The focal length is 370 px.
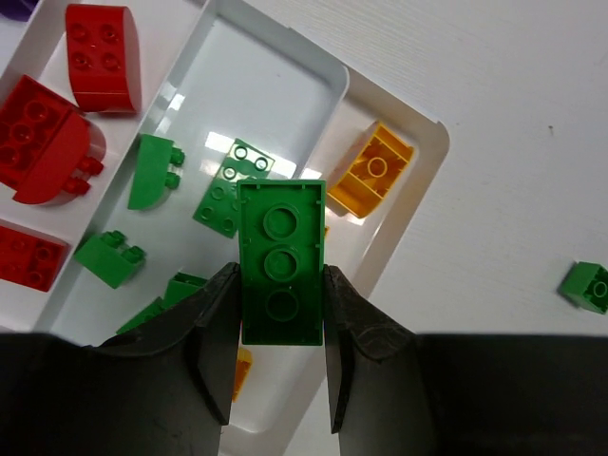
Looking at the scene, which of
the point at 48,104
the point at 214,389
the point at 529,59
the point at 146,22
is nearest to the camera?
the point at 214,389

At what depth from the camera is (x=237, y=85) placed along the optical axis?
10.44 inches

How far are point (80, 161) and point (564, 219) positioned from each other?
382 mm

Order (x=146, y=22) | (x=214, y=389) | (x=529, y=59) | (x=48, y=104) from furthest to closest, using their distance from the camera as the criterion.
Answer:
(x=529, y=59) > (x=146, y=22) > (x=48, y=104) > (x=214, y=389)

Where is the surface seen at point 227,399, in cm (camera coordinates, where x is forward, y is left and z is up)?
(11.3, 2.1, -5.1)

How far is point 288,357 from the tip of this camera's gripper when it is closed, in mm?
159

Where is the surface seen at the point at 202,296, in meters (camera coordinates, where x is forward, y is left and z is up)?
(0.105, 0.026, -0.018)

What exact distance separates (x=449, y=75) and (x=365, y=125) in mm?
84

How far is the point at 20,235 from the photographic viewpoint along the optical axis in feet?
0.757

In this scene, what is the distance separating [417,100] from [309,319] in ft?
0.745

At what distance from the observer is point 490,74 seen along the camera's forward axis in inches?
11.91

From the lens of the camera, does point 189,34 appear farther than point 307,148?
No

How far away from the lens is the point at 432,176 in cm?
25.8

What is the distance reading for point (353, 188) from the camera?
0.250 m

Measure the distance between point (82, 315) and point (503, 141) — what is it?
0.353 m

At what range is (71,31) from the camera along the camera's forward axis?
208 millimetres

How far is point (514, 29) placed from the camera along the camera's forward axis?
0.996 ft

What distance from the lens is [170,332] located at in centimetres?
8.0

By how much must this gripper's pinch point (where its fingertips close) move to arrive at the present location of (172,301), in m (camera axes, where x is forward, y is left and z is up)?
(0.086, 0.073, -0.028)

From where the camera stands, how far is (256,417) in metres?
0.285

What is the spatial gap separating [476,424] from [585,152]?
388mm

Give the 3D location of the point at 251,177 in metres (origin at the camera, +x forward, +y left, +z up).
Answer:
(0.261, 0.032, 0.038)

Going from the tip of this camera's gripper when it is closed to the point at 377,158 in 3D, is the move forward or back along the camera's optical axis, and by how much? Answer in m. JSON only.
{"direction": "forward", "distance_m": 0.096}

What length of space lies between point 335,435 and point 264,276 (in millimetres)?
225

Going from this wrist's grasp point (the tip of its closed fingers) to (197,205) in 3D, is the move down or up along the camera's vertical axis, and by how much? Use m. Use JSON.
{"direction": "up", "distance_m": 0.035}

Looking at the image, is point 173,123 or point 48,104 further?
point 173,123

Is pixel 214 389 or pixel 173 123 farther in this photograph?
pixel 173 123
